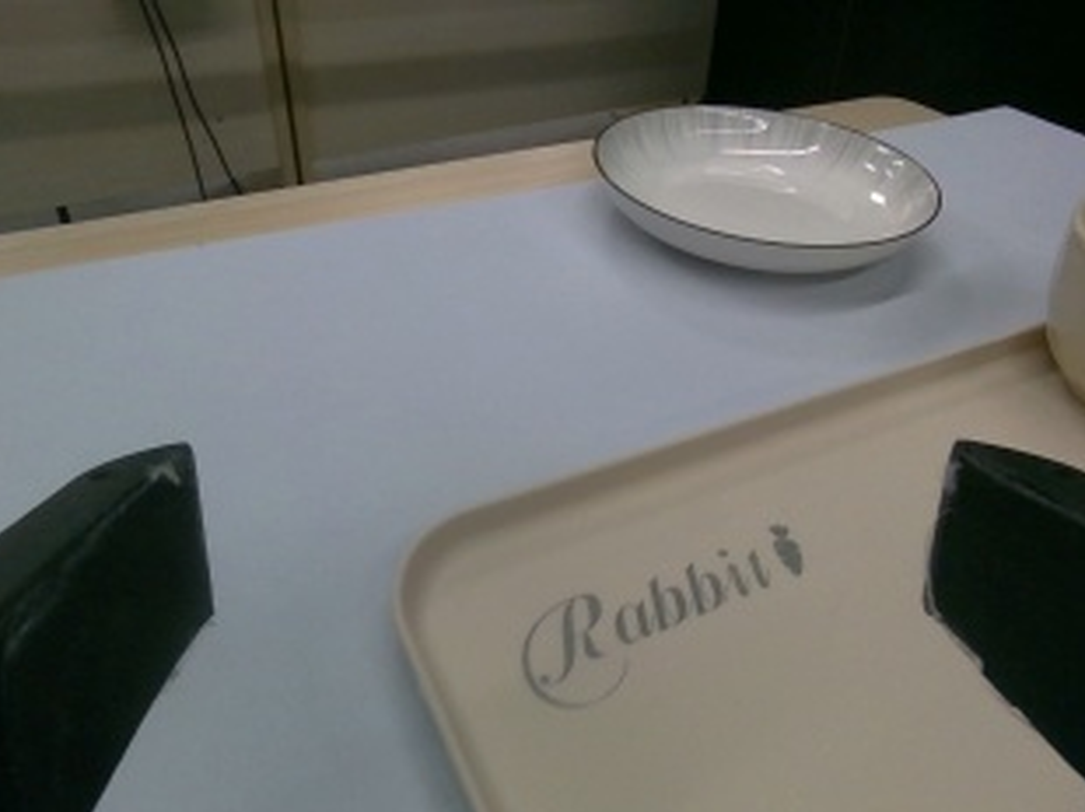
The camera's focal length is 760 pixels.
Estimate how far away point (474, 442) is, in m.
0.282
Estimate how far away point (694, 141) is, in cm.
46.3
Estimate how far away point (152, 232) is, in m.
0.441
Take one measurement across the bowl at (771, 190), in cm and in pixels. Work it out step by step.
Physical size ≈ 17.0 cm
Edges: (596, 163), (931, 218)
Size in the image = √((931 − 596)² + (218 − 163)²) = 339 px
